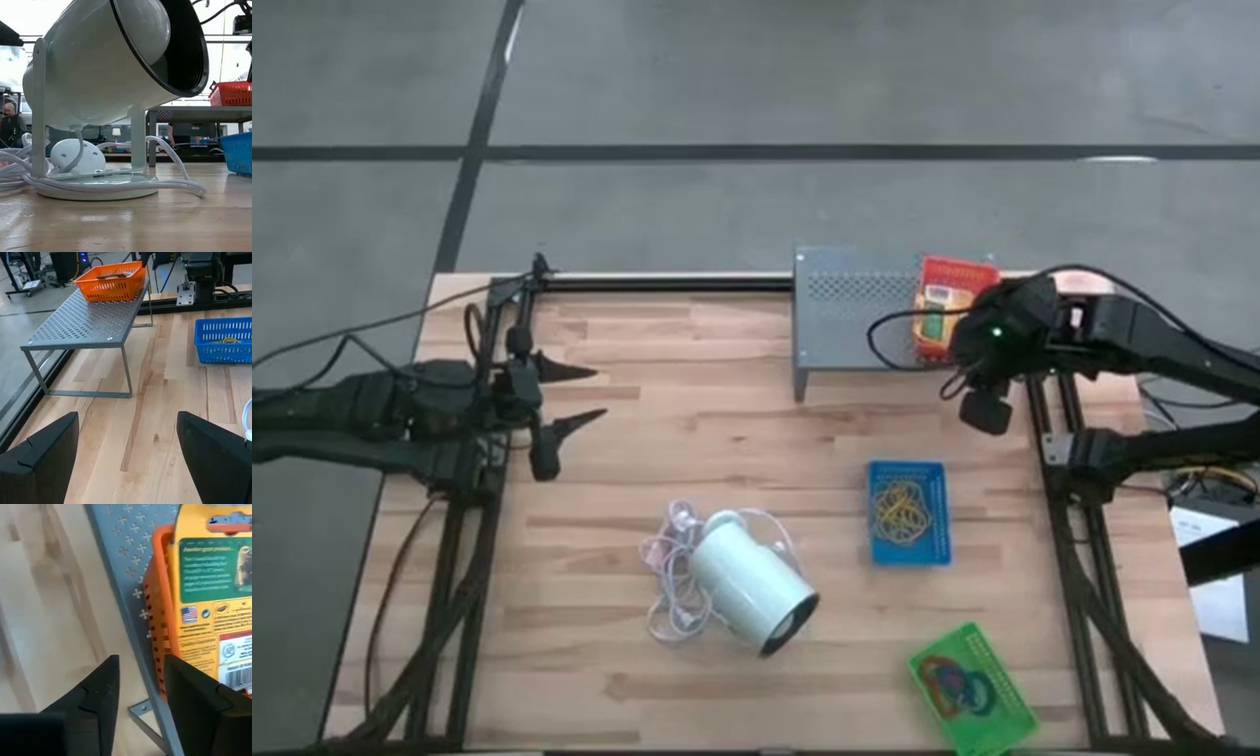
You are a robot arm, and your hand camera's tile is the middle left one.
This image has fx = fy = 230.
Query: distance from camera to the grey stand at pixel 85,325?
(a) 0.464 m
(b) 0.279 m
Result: a
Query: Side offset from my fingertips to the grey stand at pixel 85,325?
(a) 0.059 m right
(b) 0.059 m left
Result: b
